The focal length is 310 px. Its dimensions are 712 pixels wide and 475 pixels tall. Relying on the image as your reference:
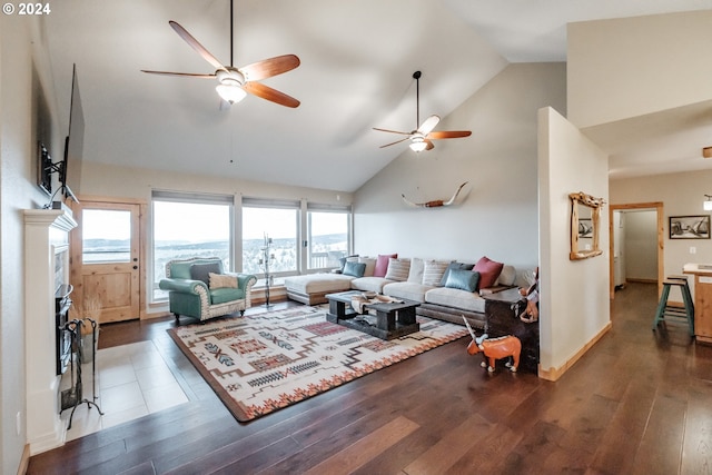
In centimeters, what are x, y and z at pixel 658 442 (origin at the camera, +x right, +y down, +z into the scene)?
(195, 132, 201)

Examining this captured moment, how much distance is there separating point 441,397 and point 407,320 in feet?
5.71

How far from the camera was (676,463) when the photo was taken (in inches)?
72.1

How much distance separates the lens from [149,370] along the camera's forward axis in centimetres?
314

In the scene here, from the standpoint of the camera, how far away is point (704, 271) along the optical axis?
3771mm

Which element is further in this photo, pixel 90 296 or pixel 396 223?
pixel 396 223

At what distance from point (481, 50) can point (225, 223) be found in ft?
17.6

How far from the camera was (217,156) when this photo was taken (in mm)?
5375

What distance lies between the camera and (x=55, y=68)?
3.25 m

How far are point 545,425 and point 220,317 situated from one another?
4.59m

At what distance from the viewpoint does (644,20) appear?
2.93 m

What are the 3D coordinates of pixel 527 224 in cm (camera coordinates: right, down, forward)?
(273, -21, 493)

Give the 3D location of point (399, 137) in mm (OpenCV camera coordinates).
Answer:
(878, -2000, 6207)

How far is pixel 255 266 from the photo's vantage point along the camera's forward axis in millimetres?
6559

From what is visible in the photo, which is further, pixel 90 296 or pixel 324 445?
pixel 90 296

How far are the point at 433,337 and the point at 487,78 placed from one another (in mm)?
4376

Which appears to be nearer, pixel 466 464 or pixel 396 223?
pixel 466 464

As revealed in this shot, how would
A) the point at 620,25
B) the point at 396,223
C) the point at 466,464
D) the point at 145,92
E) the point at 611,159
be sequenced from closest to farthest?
the point at 466,464
the point at 620,25
the point at 145,92
the point at 611,159
the point at 396,223

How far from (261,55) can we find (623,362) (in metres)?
5.26

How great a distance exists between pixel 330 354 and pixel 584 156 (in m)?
3.68

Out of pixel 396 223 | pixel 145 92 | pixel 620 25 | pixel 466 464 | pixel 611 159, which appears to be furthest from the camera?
pixel 396 223

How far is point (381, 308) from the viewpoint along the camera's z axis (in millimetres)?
3953

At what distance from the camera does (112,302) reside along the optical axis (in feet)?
16.0
